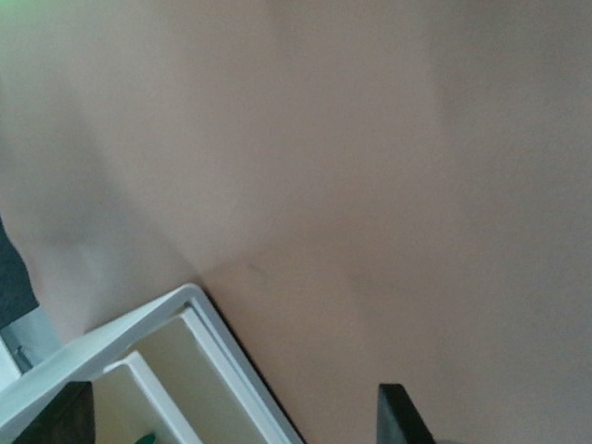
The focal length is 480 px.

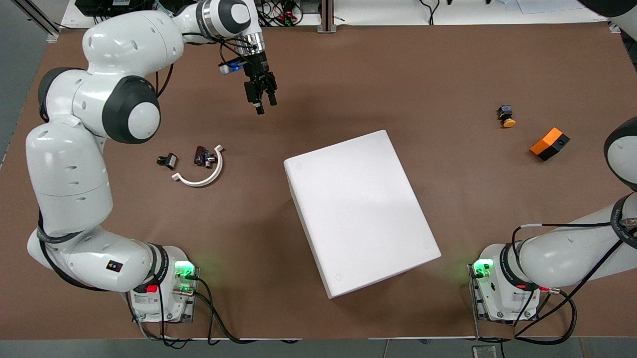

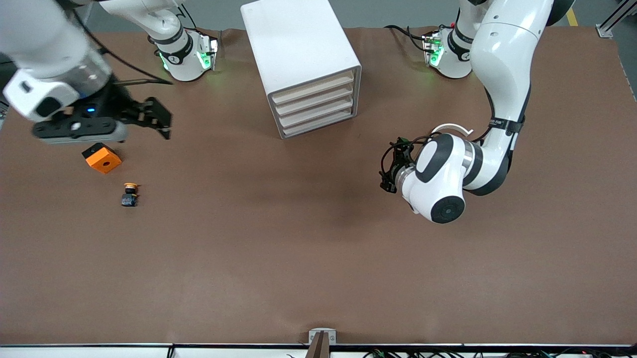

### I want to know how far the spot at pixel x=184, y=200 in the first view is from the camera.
Approximately 39.5 cm

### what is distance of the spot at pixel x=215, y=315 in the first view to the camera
Approximately 43.4 cm

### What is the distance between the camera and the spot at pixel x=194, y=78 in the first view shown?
Approximately 32.7 cm

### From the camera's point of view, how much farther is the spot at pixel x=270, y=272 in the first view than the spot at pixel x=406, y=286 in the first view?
Approximately 7.1 cm

